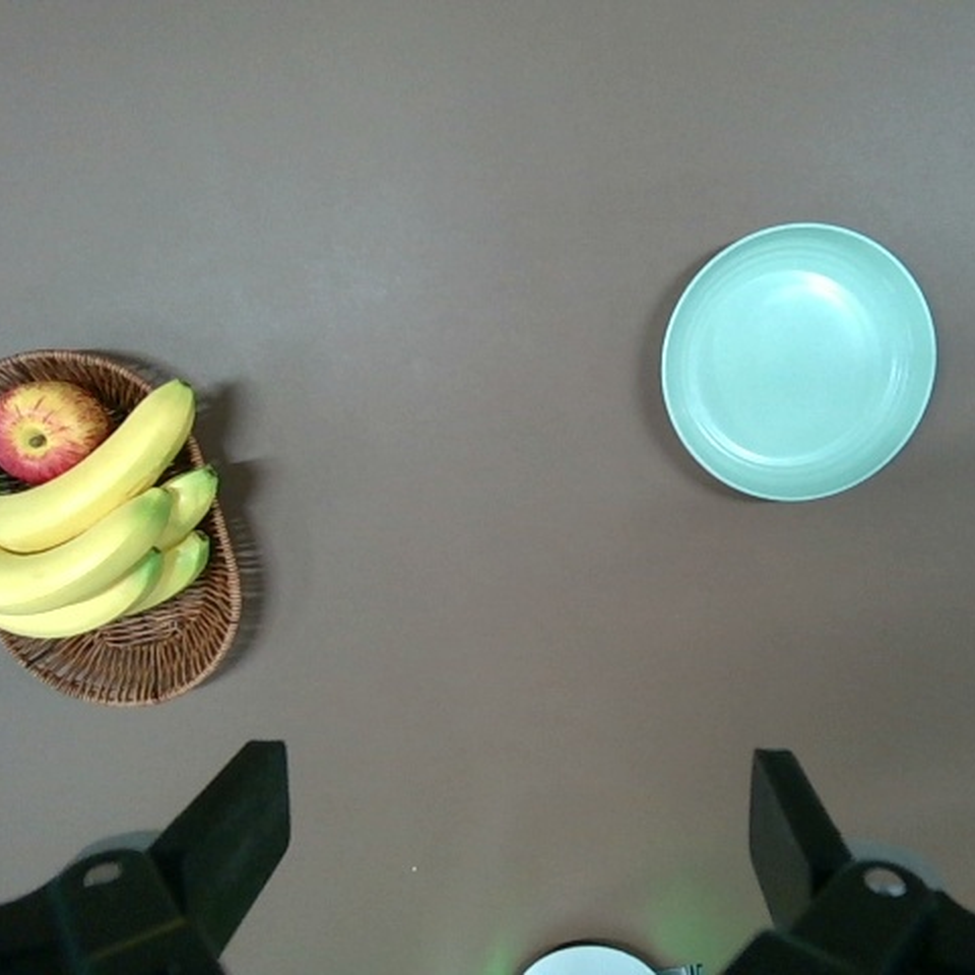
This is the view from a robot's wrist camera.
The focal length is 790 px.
[request] Someone mistakenly called the smaller of these two the bigger one. Which did they call bigger, the pale mint-green plate at pixel (799, 364) or the red-yellow apple?
[reply] the red-yellow apple
[request] For the sentence 'the pale mint-green plate at pixel (799, 364) is ___ than the red-yellow apple', which word would give a wrong statement, smaller or bigger?
[reply] smaller
